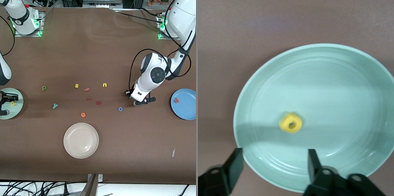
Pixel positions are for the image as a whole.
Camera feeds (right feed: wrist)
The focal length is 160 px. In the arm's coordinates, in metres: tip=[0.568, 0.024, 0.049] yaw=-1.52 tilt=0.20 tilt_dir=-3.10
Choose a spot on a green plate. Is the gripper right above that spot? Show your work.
Green plate: at (351, 81)
Going straight down, the gripper lands at: (278, 132)
Gap right in the picture ≈ 0.089 m
Gap up in the picture ≈ 0.068 m
Picture right, in the arm's axes = (cos(yaw), sin(yaw)) = (cos(-1.52), sin(-1.52)) = (0.051, -0.999)
Picture up, in the arm's axes = (-sin(yaw), cos(yaw)) = (0.999, 0.051)
Move = gap right * picture right + gap up * picture up = 0.089 * (0.051, -0.999) + 0.068 * (0.999, 0.051) = (0.072, -0.085) m
Goal = tip + move = (0.568, 0.024) + (0.072, -0.085) = (0.640, -0.061) m
Length of the move = sqrt(0.072^2 + (-0.085)^2) = 0.111 m
Lined up (within 0.02 m)? 0.111 >= 0.02, so no
